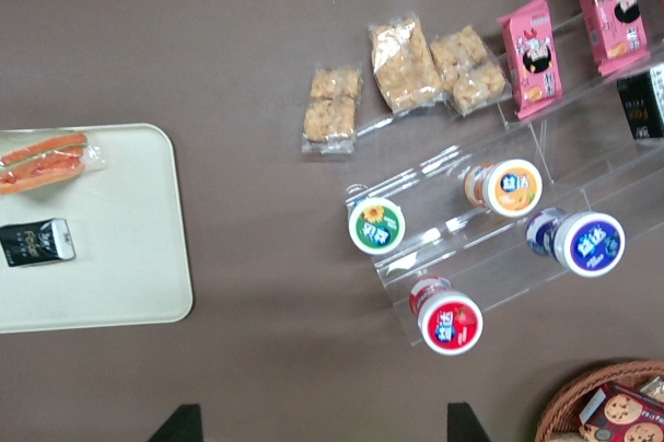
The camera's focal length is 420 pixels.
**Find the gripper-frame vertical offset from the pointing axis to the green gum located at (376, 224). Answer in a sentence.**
The gripper's vertical error to the green gum located at (376, 224), expressed in its own frame, is 5.7 centimeters up.

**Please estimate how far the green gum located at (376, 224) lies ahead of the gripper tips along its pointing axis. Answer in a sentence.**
Ignoring sideways offset, the green gum located at (376, 224) is ahead of the fingertips along the gripper's axis by 26.7 centimeters.

